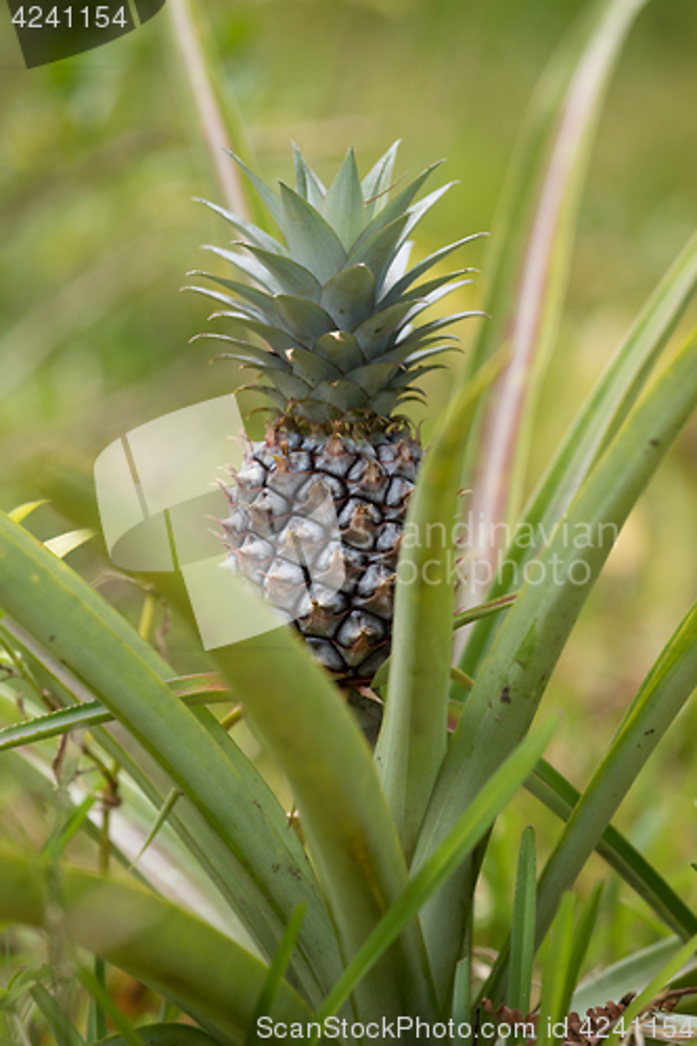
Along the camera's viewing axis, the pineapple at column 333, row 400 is 42.2 cm out.
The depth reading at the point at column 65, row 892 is 25.9 cm.
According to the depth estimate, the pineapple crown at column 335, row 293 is 41.5 cm from the camera.
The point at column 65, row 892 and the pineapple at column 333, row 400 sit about 24.7 cm from each other.
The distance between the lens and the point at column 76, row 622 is 30.6 cm.
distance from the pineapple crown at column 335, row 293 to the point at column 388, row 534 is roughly 11.7 cm
